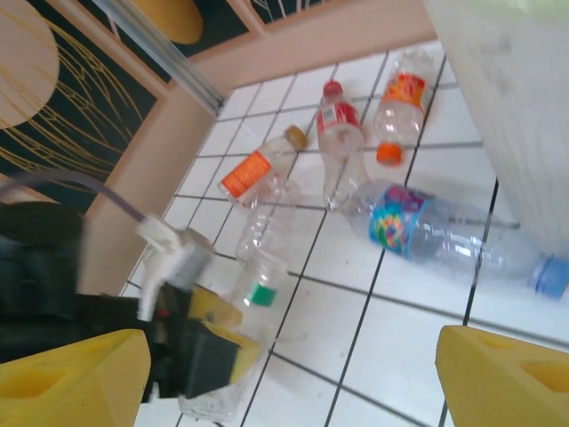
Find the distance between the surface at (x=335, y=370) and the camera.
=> Approx. 36.9 cm.
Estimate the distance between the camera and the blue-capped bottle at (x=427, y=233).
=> Approx. 31.8 cm.
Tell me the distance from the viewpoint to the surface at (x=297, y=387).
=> Approx. 38.4 cm.
